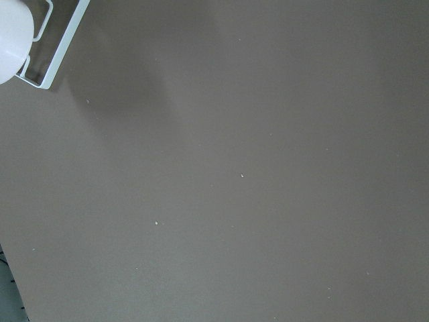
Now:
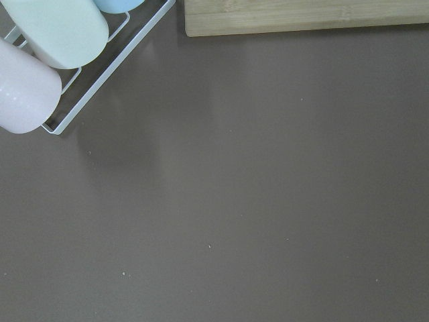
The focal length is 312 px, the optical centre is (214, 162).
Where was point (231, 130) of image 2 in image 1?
[241, 39]
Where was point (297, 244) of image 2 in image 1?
[340, 153]
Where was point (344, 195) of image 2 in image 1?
[385, 87]
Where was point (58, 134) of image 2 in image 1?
[47, 88]
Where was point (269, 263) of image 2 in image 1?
[311, 180]
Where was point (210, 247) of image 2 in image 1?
[243, 176]
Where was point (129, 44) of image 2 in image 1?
out of view
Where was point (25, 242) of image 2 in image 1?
[45, 212]
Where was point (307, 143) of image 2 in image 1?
[332, 35]
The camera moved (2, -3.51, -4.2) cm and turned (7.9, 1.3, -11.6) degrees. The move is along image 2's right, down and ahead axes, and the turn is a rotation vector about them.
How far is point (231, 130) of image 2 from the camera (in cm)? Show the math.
Same point in image 1: (241, 39)
Lens distortion: small
With the camera's turn undone = (241, 39) rotated by (-7.9, -1.3, 11.6) degrees = (252, 93)
Disparity in y = 93 - 130 = -37 px
Pixels from centre = 93 - 162 = -69 px
Depth = (focal length × move down - pixels from centre × move ahead) / disparity = (312 × (-3.51) - (-69) × (-4.2)) / (-37) = (-1095.12 - 289.8) / (-37) = -1384.92 / (-37) = 37.4 cm
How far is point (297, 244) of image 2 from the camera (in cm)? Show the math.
Same point in image 1: (340, 153)
Lens distortion: small
With the camera's turn undone = (340, 153) rotated by (-7.9, -1.3, 11.6) degrees = (328, 221)
Disparity in x = 328 - 297 = 31 px
Pixels from centre = 328 - 214 = 114 px
Depth = (focal length × move right - pixels from centre × move ahead) / disparity = (312 × 2 - 114 × (-4.2)) / 31 = (624 - (-478.8)) / 31 = 1102.8 / 31 = 35.6 cm
